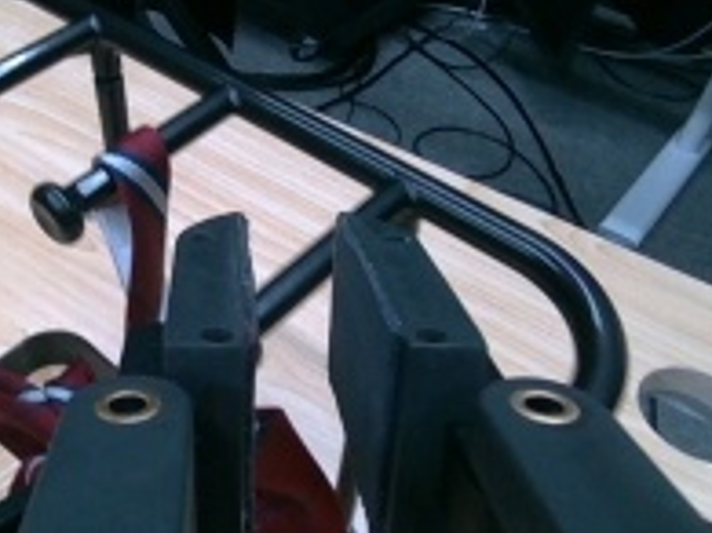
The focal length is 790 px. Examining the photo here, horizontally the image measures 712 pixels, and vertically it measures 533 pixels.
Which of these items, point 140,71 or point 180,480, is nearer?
point 180,480

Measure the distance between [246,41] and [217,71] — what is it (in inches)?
63.88

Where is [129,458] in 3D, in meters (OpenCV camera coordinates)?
(-0.019, 0.016, 0.064)

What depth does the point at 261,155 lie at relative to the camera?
0.46 m

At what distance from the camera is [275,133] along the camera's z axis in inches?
6.47

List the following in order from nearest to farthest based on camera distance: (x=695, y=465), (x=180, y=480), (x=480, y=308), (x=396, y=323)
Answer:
1. (x=180, y=480)
2. (x=396, y=323)
3. (x=695, y=465)
4. (x=480, y=308)

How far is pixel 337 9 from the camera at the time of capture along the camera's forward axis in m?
1.60

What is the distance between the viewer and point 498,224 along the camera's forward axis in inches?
5.74

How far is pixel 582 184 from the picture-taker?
5.082 ft

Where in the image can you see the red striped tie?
(136, 209)

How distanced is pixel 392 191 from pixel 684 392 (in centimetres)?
28.0

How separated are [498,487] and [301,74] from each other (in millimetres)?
1651

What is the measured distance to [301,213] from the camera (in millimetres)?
426

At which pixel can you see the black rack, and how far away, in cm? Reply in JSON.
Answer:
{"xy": [217, 111], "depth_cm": 16.3}

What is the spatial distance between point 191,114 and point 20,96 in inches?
14.25

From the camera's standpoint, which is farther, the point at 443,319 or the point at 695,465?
the point at 695,465

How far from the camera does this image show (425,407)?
3.20 inches

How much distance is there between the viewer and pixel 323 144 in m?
0.16

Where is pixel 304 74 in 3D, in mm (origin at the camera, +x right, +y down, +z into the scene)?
(-111, -403, 1663)
